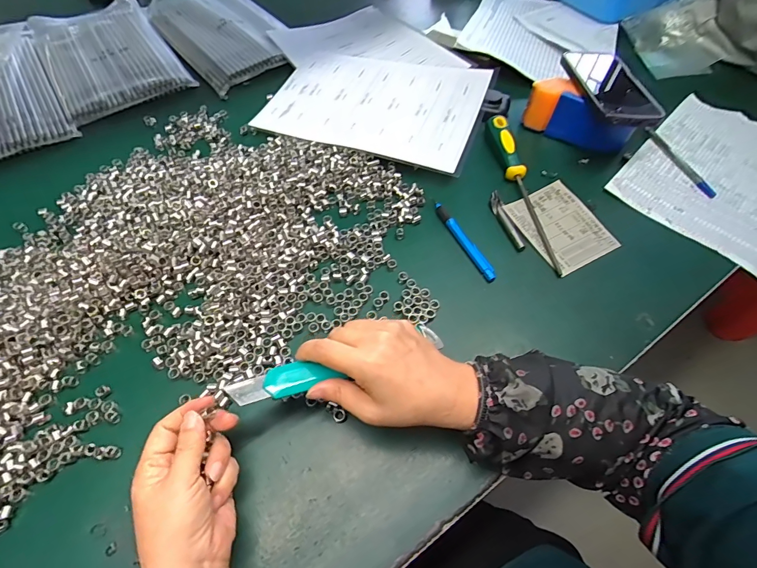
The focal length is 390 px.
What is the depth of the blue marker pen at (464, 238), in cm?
44.2
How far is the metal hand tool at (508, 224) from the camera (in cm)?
45.6
